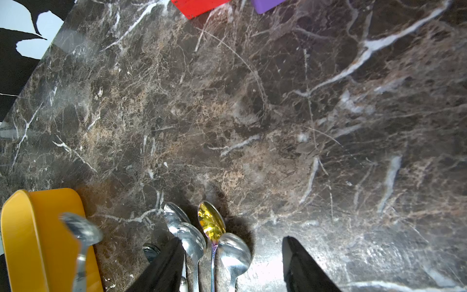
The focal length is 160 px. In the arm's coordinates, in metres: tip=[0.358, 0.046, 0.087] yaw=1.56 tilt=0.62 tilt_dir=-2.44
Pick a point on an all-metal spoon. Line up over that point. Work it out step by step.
All-metal spoon: at (234, 250)
Spot straight below the gripper: (265, 203)
Offset right in the picture ≈ -0.026 m
Offset up in the picture ≈ -0.042 m
Picture right, in the arm's axes = (cos(yaw), sin(yaw)) = (cos(1.56), sin(1.56)) = (0.011, 1.000)
Picture up, in the arm's axes = (-sin(yaw), cos(yaw)) = (-1.000, 0.011)
Move = offset right * picture right + offset up * picture up = -0.026 * (0.011, 1.000) + (-0.042) * (-1.000, 0.011) = (0.042, -0.026) m
New position = tip + move = (0.358, 0.046) + (0.042, -0.026) = (0.400, 0.020) m
Distance to move = sqrt(0.042^2 + (-0.026)^2) = 0.049 m
Lined up already (within 0.02 m)? 0.049 >= 0.02, so no
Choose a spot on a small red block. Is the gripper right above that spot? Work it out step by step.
Small red block: at (197, 10)
Spot straight below the gripper: (265, 203)
Offset right in the picture ≈ -0.072 m
Offset up in the picture ≈ 0.193 m
Picture right, in the arm's axes = (cos(yaw), sin(yaw)) = (cos(1.56), sin(1.56)) = (0.011, 1.000)
Picture up, in the arm's axes = (-sin(yaw), cos(yaw)) = (-1.000, 0.011)
Move = offset right * picture right + offset up * picture up = -0.072 * (0.011, 1.000) + 0.193 * (-1.000, 0.011) = (-0.194, -0.070) m
New position = tip + move = (0.358, 0.046) + (-0.194, -0.070) = (0.164, -0.024) m
Distance to move = sqrt((-0.194)^2 + (-0.070)^2) = 0.206 m
Lined up (within 0.02 m)? 0.206 >= 0.02, so no
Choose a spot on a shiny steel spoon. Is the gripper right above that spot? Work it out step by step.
Shiny steel spoon: at (210, 218)
Spot straight below the gripper: (265, 203)
Offset right in the picture ≈ -0.051 m
Offset up in the picture ≈ -0.016 m
Picture right, in the arm's axes = (cos(yaw), sin(yaw)) = (cos(1.56), sin(1.56)) = (0.011, 1.000)
Picture up, in the arm's axes = (-sin(yaw), cos(yaw)) = (-1.000, 0.011)
Move = offset right * picture right + offset up * picture up = -0.051 * (0.011, 1.000) + (-0.016) * (-1.000, 0.011) = (0.015, -0.051) m
New position = tip + move = (0.358, 0.046) + (0.015, -0.051) = (0.373, -0.005) m
Distance to move = sqrt(0.015^2 + (-0.051)^2) = 0.053 m
Lined up (within 0.02 m)? 0.053 >= 0.02, so no
